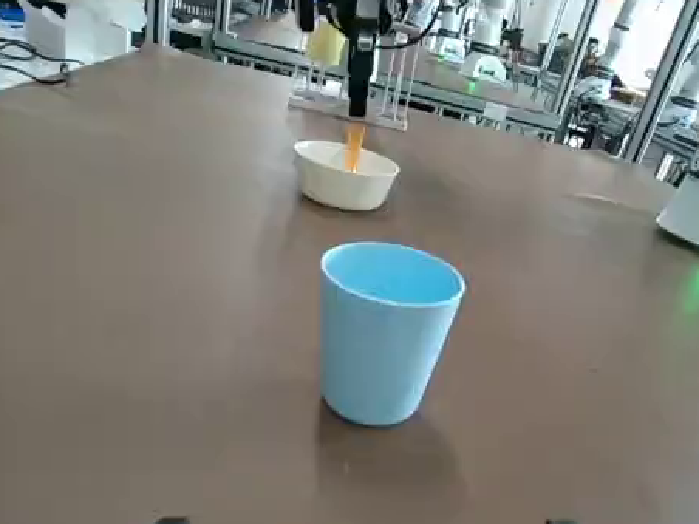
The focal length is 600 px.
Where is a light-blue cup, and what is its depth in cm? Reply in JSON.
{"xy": [378, 362], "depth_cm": 30.5}
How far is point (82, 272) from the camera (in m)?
0.406
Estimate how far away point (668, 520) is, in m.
0.325
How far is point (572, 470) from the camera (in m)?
0.343
